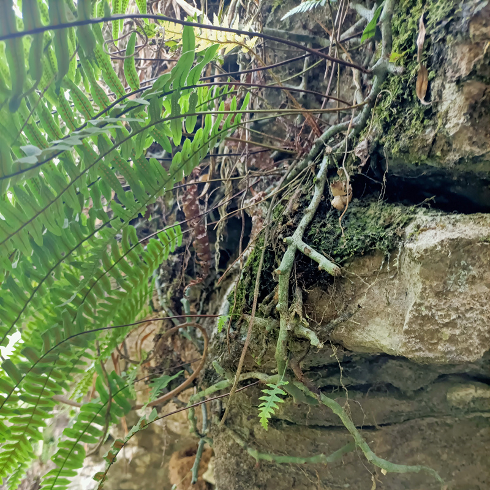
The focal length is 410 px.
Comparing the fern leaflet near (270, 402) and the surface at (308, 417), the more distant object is the surface at (308, 417).
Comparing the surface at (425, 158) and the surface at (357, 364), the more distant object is the surface at (357, 364).
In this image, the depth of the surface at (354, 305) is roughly 0.502 metres.
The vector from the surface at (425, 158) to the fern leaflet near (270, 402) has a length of 0.338 metres.
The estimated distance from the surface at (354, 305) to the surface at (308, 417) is 0.197 metres.
